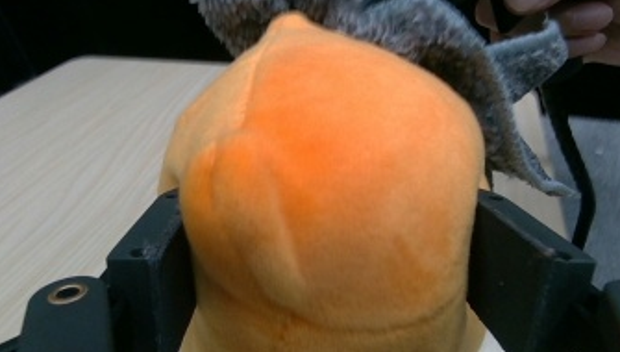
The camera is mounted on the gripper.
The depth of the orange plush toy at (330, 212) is 6.9 cm.
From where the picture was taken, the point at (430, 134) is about 7.6 cm away.
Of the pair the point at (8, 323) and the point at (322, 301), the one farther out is the point at (8, 323).
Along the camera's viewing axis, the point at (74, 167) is 34.9 cm out.
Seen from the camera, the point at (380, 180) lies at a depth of 7.1 cm.
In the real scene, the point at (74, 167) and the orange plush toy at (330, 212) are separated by 35.3 cm, point to point.
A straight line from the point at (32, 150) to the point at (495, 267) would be 42.8 cm long.
